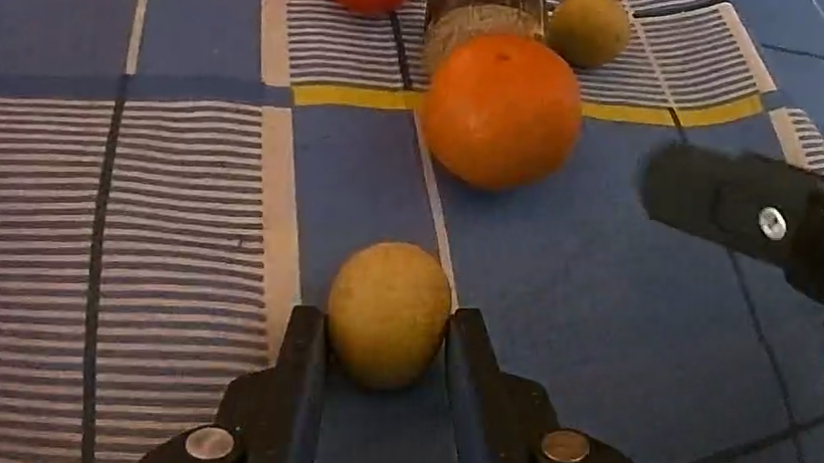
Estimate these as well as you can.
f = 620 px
Width-wise, the small tan-yellow ball-shaped fruit at x=389, y=300 comes in at 0.9 inches.
Looking at the small tan-yellow ball-shaped fruit at x=389, y=300 and the blue checked cloth, the one further back is the blue checked cloth.
